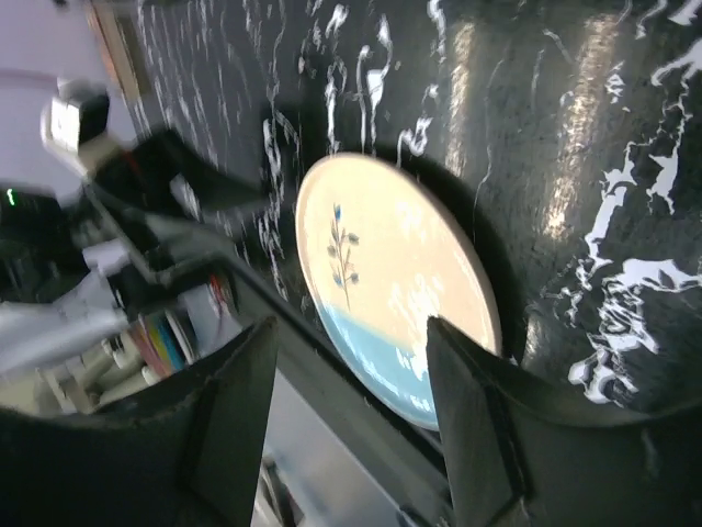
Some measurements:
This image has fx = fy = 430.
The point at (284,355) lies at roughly twenty-three inches from the camera.
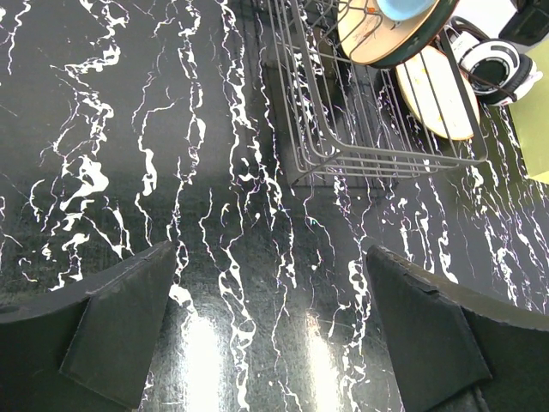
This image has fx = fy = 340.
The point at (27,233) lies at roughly eleven inches from the camera.
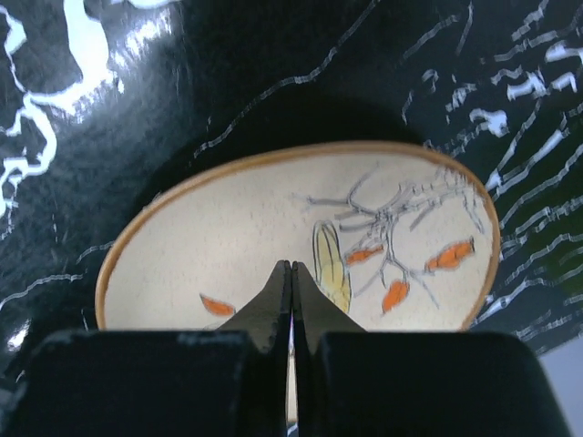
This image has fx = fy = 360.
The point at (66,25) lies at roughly four inches from the camera.
